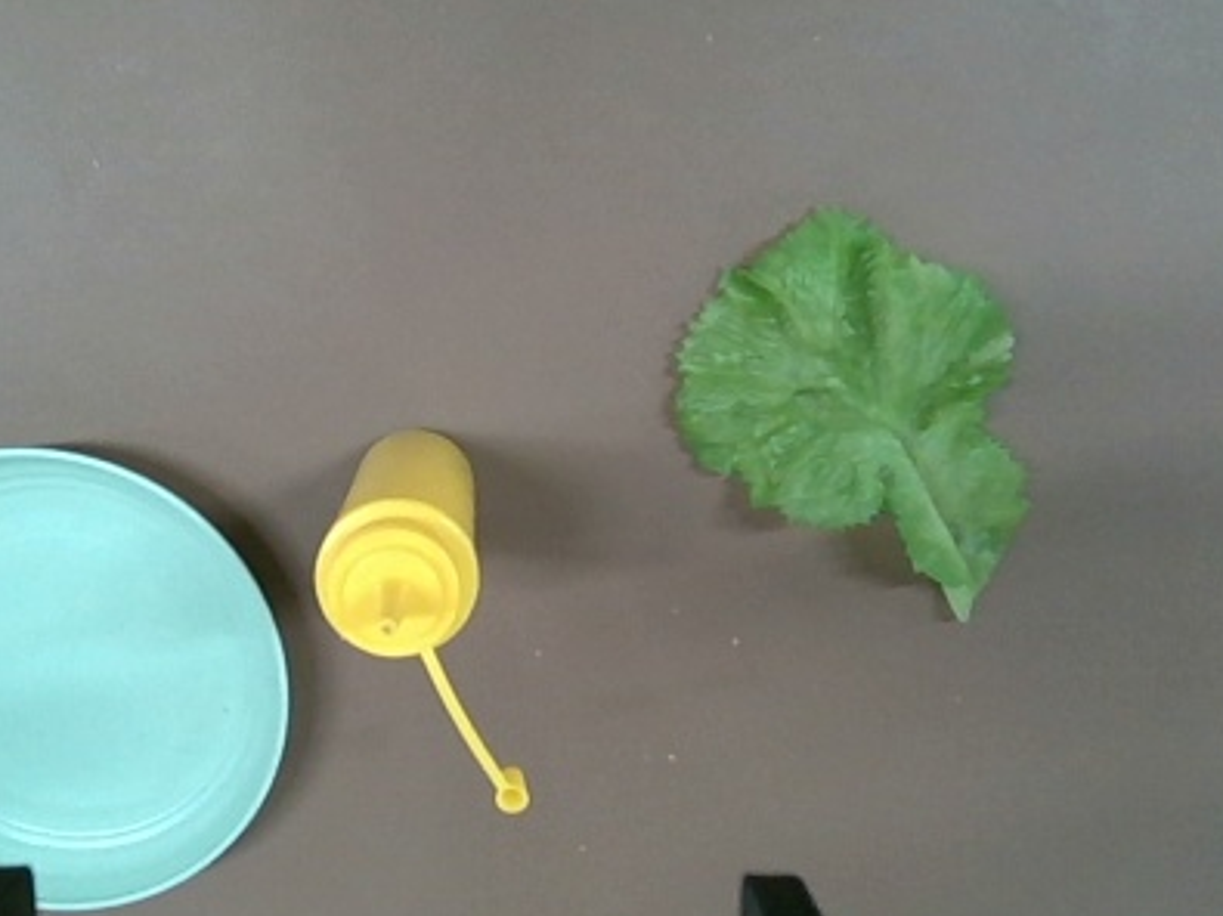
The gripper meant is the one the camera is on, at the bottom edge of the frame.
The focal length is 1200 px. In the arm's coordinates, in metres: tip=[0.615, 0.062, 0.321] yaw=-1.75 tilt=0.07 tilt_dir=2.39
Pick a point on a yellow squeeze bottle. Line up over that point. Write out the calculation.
Yellow squeeze bottle: pixel (397, 555)
Where the gripper would land: (460, 560)
Gap right in the picture ~ -0.017 m
Gap up in the picture ~ 0.004 m
Picture right, in the arm's axes = (cos(yaw), sin(yaw)) = (cos(-1.75), sin(-1.75)) = (-0.178, -0.984)
Picture up, in the arm's axes = (-sin(yaw), cos(yaw)) = (0.984, -0.178)
Move = gap right * picture right + gap up * picture up = -0.017 * (-0.178, -0.984) + 0.004 * (0.984, -0.178) = (0.007, 0.016) m
New position = tip + move = (0.615, 0.062) + (0.007, 0.016) = (0.622, 0.078) m
Distance to move = sqrt(0.007**2 + 0.016**2) = 0.017 m
Already lined up (within 0.02 m)? 0.017 < 0.02, so yes
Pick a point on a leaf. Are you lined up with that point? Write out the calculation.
Leaf: pixel (846, 360)
Where the gripper would land: (460, 560)
Gap right in the picture ~ 0.143 m
Gap up in the picture ~ 0.045 m
Picture right, in the arm's axes = (cos(yaw), sin(yaw)) = (cos(-1.75), sin(-1.75)) = (-0.178, -0.984)
Picture up, in the arm's axes = (-sin(yaw), cos(yaw)) = (0.984, -0.178)
Move = gap right * picture right + gap up * picture up = 0.143 * (-0.178, -0.984) + 0.045 * (0.984, -0.178) = (0.019, -0.149) m
New position = tip + move = (0.615, 0.062) + (0.019, -0.149) = (0.634, -0.087) m
Distance to move = sqrt(0.019**2 + (-0.149)**2) = 0.150 m
Lined up (within 0.02 m)? 0.150 >= 0.02, so no
